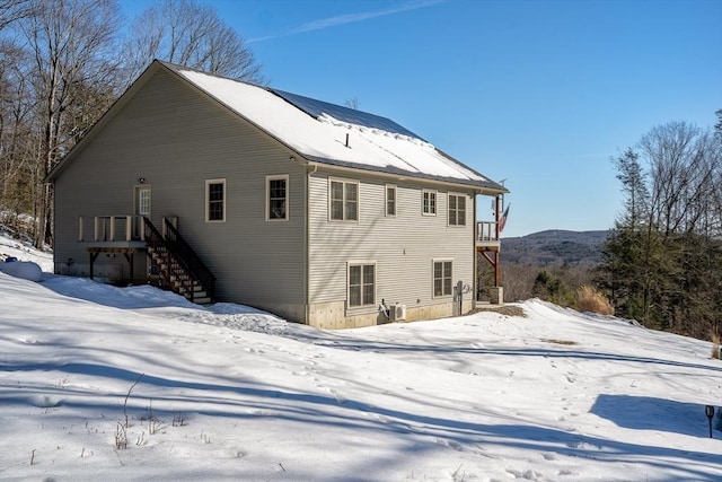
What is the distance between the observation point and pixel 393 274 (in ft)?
68.1

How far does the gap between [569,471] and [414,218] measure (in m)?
16.5

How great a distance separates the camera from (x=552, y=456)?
616cm

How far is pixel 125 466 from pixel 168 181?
56.2 feet

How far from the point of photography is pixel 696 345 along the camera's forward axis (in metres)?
23.5

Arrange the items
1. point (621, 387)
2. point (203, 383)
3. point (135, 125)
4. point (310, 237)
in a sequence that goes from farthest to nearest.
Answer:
point (135, 125), point (310, 237), point (621, 387), point (203, 383)

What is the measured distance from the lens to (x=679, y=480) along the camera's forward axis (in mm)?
5766

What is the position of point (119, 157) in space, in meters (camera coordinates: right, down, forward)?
(-8.46, -2.92, 21.84)

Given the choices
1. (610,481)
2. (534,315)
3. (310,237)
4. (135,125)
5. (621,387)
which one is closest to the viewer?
(610,481)

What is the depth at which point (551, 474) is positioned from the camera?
5.46 meters

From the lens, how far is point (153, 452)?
4672 mm

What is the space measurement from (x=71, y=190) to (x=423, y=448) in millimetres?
21241

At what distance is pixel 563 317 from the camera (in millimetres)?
27734

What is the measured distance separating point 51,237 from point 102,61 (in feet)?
34.9

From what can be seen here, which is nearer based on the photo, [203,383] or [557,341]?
[203,383]

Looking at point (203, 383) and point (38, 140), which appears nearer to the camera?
point (203, 383)

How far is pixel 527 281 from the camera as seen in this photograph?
6606cm

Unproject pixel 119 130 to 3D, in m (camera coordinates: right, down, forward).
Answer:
(-8.44, -3.86, 21.80)

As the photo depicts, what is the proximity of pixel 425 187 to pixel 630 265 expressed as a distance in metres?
21.3

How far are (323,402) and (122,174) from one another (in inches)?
671

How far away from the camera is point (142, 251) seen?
20.1 m

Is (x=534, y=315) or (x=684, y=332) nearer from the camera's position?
(x=534, y=315)

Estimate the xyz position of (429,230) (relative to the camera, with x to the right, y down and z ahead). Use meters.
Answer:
(2.48, -0.37, 22.67)
